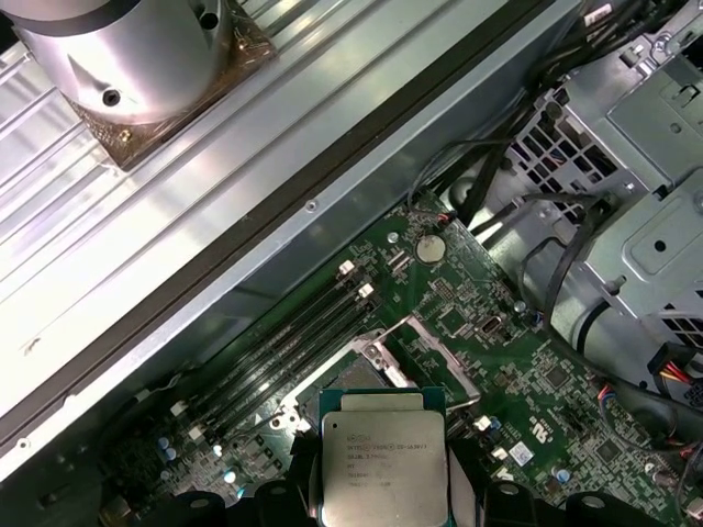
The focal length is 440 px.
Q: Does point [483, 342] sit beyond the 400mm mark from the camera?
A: nope
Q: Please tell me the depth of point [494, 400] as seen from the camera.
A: 297mm
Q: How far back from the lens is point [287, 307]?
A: 307mm
